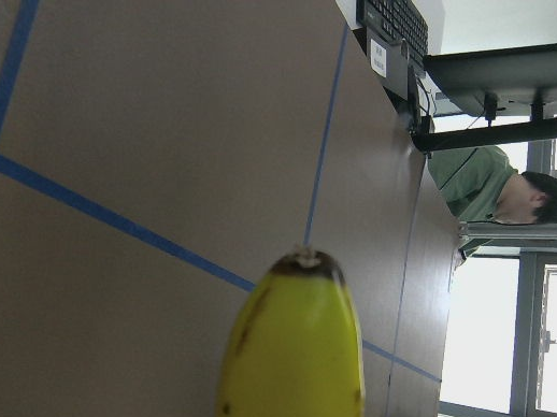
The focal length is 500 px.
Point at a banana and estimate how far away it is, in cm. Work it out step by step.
Position in the image: (289, 405)
Endpoints: (221, 378), (364, 392)
Span in pixels = √((364 - 221)² + (392 - 378)²) = 144 px
Actual span ≈ 3.4 cm
Distance from the camera = focal length · actual span / span in pixels = 500 · 3.4 / 144 = 11.8 cm
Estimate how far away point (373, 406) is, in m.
0.834
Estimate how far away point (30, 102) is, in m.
0.305
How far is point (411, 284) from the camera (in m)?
0.971
